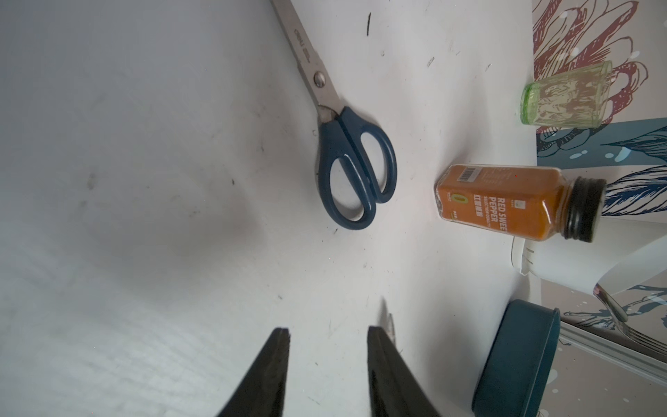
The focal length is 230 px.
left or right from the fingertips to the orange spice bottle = right
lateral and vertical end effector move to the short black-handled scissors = right 0.009 m; up 0.063 m
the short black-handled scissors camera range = 0.142 m
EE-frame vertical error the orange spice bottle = up 0.011 m
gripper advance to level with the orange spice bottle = 0.092 m
